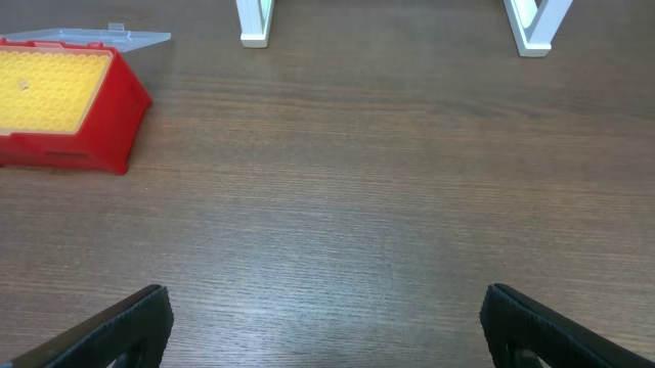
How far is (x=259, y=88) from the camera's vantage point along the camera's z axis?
12.73 inches

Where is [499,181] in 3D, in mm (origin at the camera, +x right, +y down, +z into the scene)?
(146, -4, 280)

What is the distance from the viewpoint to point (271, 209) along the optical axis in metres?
0.271

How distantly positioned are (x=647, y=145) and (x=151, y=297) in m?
0.394

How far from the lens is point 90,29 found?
0.360 meters

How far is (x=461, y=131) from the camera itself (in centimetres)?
30.2

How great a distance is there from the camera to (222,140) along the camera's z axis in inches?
11.75

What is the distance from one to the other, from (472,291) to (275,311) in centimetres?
14.3

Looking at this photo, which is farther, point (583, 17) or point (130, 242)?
point (583, 17)

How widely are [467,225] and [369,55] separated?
0.634 feet

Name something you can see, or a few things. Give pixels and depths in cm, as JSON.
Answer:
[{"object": "tip box", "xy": [61, 102], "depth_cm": 24.4}]

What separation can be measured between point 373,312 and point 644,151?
277 mm

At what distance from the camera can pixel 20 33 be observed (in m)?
0.332

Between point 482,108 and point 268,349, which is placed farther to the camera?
point 482,108

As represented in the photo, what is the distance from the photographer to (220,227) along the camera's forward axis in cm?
26.4

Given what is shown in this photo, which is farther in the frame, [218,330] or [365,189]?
[365,189]

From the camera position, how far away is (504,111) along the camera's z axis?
31.0cm

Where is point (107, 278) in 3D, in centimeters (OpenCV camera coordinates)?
(-16.2, 6.9, 24.8)
